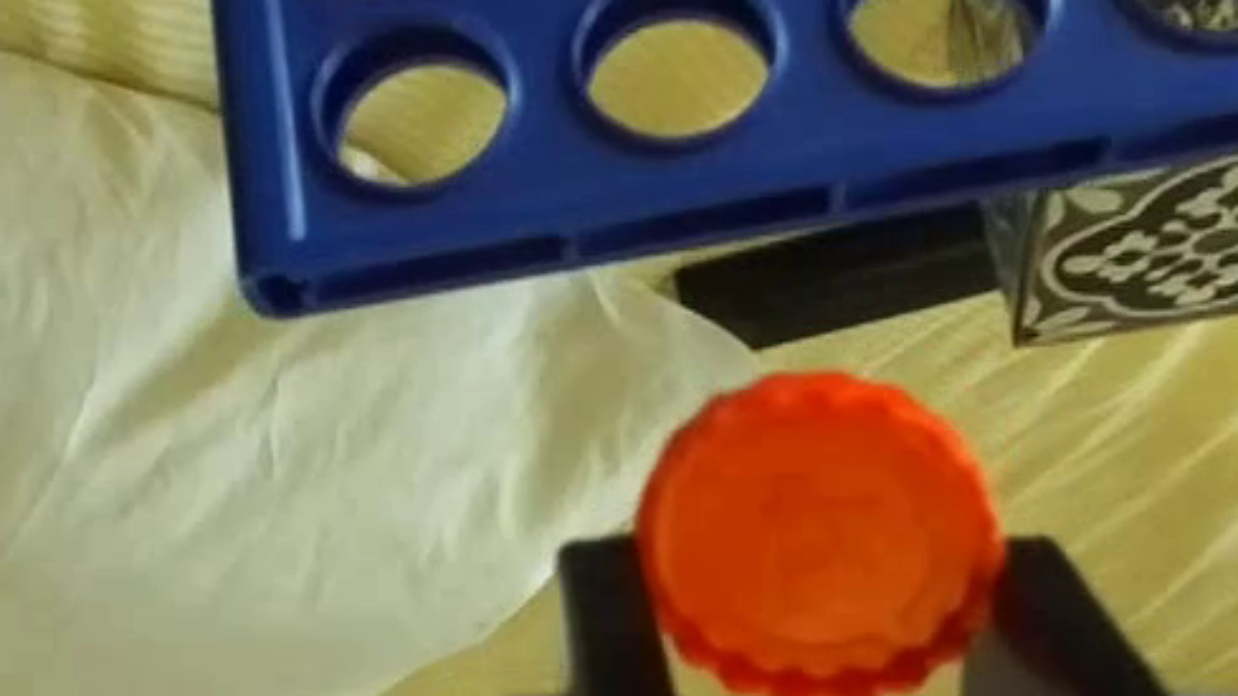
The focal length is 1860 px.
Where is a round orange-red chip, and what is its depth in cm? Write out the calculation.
Location: (821, 553)
Edges: (651, 590), (987, 487)
Span in the image = √((987 − 651)² + (590 − 487)²) = 351 px
Actual span ≈ 3.0 cm
Distance from the camera = focal length × actual span / span in the image = 1860 × 3.0 / 351 = 15.9 cm
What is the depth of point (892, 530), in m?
0.157
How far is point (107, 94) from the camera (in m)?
0.572
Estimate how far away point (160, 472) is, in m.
0.549
